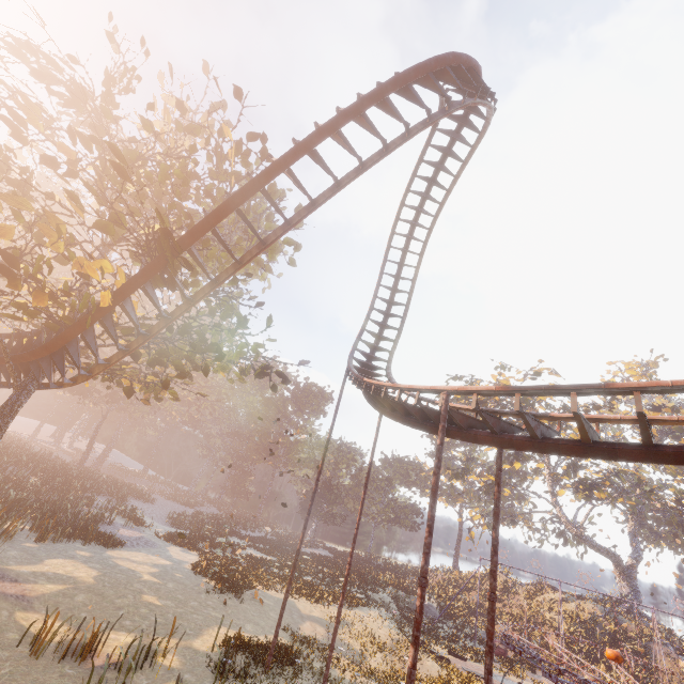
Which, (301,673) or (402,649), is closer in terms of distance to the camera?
(301,673)

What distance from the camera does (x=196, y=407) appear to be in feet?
205

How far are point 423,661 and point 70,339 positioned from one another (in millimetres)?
23919

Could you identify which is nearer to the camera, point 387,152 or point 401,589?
point 387,152

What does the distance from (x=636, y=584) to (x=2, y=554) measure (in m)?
54.8

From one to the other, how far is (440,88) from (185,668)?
1978cm

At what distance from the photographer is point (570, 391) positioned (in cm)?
632

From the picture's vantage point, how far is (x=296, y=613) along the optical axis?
19.8m

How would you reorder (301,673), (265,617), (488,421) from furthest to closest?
(265,617) → (301,673) → (488,421)

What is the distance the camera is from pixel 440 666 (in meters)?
19.6

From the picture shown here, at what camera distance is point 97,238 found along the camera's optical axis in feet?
182

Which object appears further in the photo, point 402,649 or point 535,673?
point 535,673

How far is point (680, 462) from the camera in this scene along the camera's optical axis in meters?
5.80

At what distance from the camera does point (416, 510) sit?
64688 mm

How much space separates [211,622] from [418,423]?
43.8 ft

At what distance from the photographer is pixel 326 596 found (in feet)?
78.4

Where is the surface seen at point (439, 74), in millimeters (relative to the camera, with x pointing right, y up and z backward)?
(3121, 8544, -10914)

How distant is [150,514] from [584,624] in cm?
4563

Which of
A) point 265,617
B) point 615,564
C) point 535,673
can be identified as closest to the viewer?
point 265,617

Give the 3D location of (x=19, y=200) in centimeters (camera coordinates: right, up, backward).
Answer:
(-787, 346, -835)

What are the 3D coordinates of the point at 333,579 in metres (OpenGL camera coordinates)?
(-0.69, -20.61, -29.64)

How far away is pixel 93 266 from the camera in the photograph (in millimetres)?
8969

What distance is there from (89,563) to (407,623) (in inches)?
912
